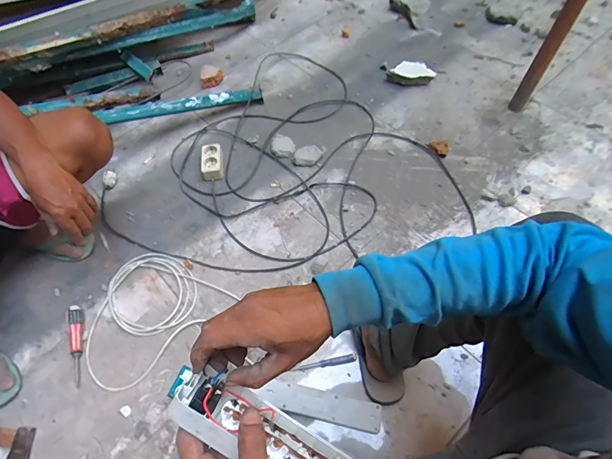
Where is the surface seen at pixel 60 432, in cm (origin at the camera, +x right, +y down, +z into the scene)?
(-50.2, 41.3, 73.9)

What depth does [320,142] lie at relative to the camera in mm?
1125

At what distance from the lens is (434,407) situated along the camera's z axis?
778 mm

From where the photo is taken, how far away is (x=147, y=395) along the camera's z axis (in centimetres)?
77.5

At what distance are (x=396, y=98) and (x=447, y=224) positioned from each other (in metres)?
0.473

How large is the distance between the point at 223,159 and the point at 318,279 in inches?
31.39

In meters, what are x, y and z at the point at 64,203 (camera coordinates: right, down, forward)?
(-0.452, -0.048, 0.679)

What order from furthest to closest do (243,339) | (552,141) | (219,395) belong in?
(552,141), (219,395), (243,339)

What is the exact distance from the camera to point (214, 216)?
1.008 m

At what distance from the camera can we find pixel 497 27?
57.66 inches

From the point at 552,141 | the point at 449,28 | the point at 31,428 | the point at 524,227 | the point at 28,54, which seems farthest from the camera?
the point at 449,28

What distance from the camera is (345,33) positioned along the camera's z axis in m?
1.445

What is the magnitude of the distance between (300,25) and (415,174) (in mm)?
813

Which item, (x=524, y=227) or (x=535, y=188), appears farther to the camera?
(x=535, y=188)

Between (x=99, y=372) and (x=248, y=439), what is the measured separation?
25.65 inches

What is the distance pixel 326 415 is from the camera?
751 mm

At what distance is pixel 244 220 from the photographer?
39.18 inches

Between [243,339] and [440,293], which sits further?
[440,293]

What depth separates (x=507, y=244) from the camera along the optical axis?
1.229 feet

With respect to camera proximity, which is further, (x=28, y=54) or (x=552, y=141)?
(x=552, y=141)

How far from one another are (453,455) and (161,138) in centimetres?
109.3

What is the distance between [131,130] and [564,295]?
1.209 metres

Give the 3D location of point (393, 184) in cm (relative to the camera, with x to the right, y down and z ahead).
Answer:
(24.0, -12.4, 105.8)
